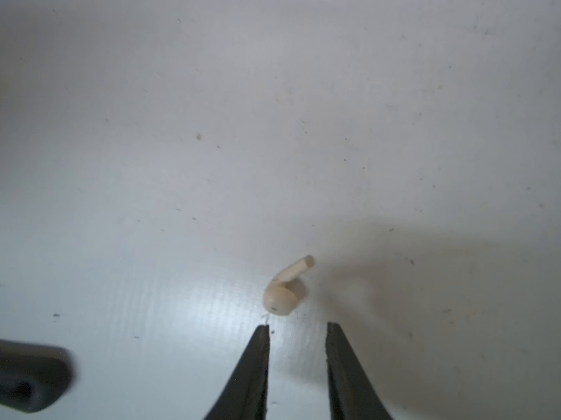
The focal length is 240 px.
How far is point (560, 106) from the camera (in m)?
0.116
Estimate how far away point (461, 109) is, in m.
0.124
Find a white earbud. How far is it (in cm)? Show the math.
Pixel: (281, 301)
Edge pixels: (274, 314), (296, 262)
Size in pixels = √((296 − 274)² + (314 − 262)²) = 56 px
Actual size ≈ 3.0 cm
Depth = focal length × actual size / size in pixels = 240 × 3.0 / 56 = 12.9 cm
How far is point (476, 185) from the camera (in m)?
0.120
